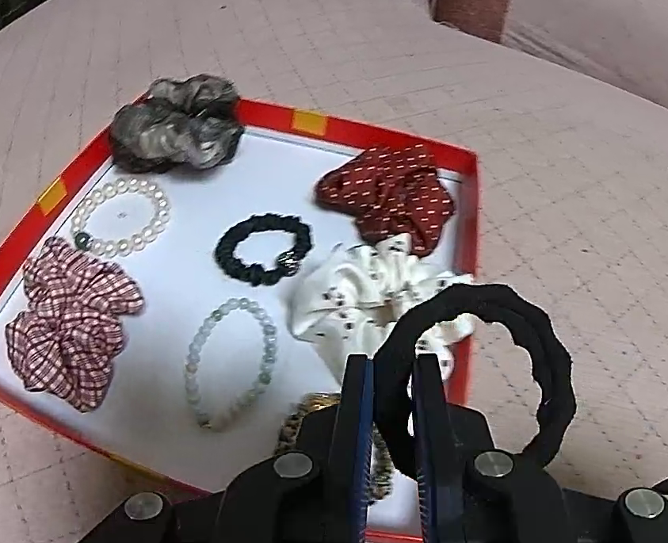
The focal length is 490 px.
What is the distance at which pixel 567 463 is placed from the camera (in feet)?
0.730

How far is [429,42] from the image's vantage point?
524 millimetres

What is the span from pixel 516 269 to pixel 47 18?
2.135 feet

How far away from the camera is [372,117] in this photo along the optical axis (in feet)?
1.323

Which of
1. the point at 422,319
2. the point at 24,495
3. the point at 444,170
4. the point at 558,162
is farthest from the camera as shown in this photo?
the point at 558,162

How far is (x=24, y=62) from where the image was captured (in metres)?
0.438

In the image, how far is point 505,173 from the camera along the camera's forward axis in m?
0.374

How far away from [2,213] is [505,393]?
35.6cm

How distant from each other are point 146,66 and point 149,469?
39.3 centimetres

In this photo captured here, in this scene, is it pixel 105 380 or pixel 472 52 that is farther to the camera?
pixel 472 52

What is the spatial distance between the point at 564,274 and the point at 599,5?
43.4cm

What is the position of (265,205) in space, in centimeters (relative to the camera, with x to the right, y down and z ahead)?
(-4.5, -4.2, 31.4)

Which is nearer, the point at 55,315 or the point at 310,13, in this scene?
the point at 55,315

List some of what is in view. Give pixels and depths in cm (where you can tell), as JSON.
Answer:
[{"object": "pink quilted bed", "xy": [635, 229], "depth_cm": 34.9}, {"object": "black hair tie", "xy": [544, 347]}, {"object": "red-rimmed white tray", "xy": [471, 205], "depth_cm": 31.0}]

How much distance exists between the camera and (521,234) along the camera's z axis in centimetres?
33.1

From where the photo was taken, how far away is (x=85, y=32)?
1.575 feet

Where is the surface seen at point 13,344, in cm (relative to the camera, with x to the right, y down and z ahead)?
(-15.8, 3.7, 19.9)

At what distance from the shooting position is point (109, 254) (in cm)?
27.2
